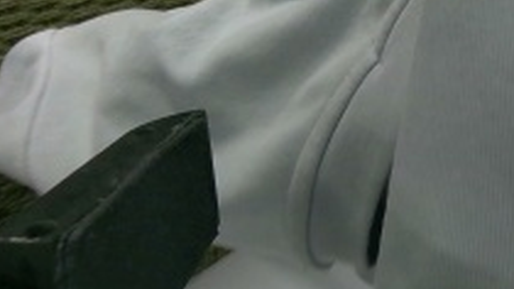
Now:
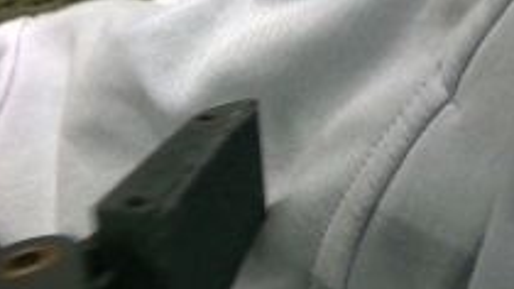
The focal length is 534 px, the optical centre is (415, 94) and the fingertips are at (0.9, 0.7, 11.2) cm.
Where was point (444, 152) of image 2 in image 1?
[374, 93]
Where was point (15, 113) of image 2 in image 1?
[54, 100]
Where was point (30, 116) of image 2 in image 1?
[65, 102]
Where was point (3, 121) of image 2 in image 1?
[44, 106]
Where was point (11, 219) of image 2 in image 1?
[54, 178]
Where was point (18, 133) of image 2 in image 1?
[57, 115]
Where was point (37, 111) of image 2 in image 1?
[71, 98]
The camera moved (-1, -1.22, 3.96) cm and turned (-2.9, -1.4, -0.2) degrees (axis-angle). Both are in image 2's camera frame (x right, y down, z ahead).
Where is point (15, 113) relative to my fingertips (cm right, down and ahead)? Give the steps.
Match in image 1: (54, 100)
Lens distortion: small
With the camera's turn undone = (54, 100) rotated by (2.9, 1.4, 0.2) degrees = (72, 72)
Disparity in x = 72 − 15 = 57 px
Pixels from centre = 72 − 415 = -343 px
Depth = (focal length × move right − pixels from centre × move ahead) ÷ disparity = (534 × (-1) − (-343) × 3.96) ÷ 57 = (-534 − (-1358.28)) ÷ 57 = 824.28 ÷ 57 = 14.5 cm
Right of the camera = (x − centre x) × depth ÷ focal length = (15 − 415) × 14.5 ÷ 534 = -10.9 cm
Down from the camera = (y − centre y) × depth ÷ focal length = (113 − 94) × 14.5 ÷ 534 = 0.5 cm
Offset = (right, down, depth) − fingertips = (-10.9, 0.5, 14.5) − (0.9, 0.7, 11.2) = (-11.8, -0.2, 3.3) cm
Between the fingers? no
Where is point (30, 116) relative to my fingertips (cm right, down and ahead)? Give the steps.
Match in image 1: (65, 102)
Lens distortion: small
With the camera's turn undone = (65, 102) rotated by (2.9, 1.4, 0.2) degrees = (83, 74)
Disparity in x = 83 − 30 = 53 px
Pixels from centre = 83 − 415 = -332 px
Depth = (focal length × move right − pixels from centre × move ahead) ÷ disparity = (534 × (-1) − (-332) × 3.96) ÷ 53 = (-534 − (-1314.72)) ÷ 53 = 780.72 ÷ 53 = 14.7 cm
Right of the camera = (x − centre x) × depth ÷ focal length = (30 − 415) × 14.7 ÷ 534 = -10.6 cm
Down from the camera = (y − centre y) × depth ÷ focal length = (116 − 94) × 14.7 ÷ 534 = 0.6 cm
Offset = (right, down, depth) − fingertips = (-10.6, 0.6, 14.7) − (0.9, 0.7, 11.2) = (-11.5, -0.1, 3.5) cm
Between the fingers? no
